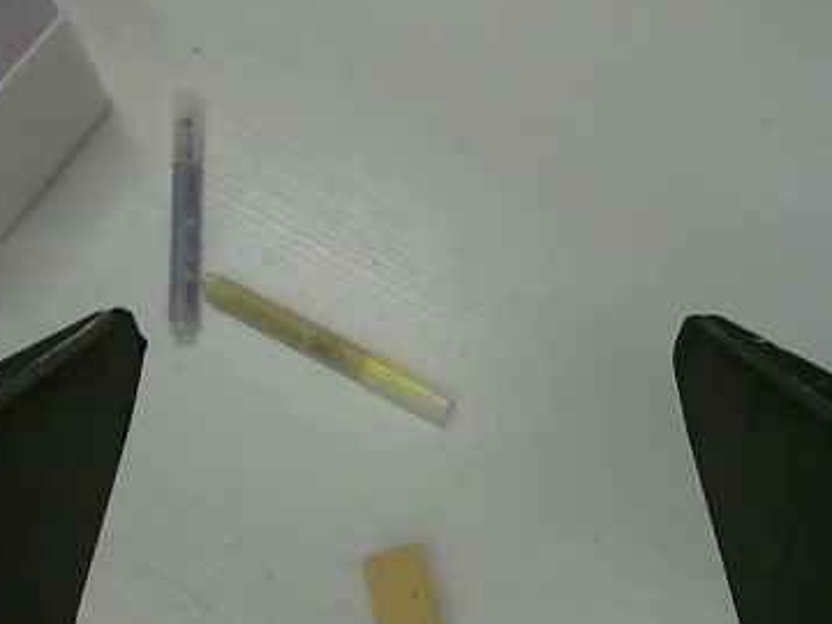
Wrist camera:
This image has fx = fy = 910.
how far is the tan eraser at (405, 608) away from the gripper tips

About 22.1 centimetres straight-line.

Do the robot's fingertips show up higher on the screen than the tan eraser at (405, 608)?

Yes.

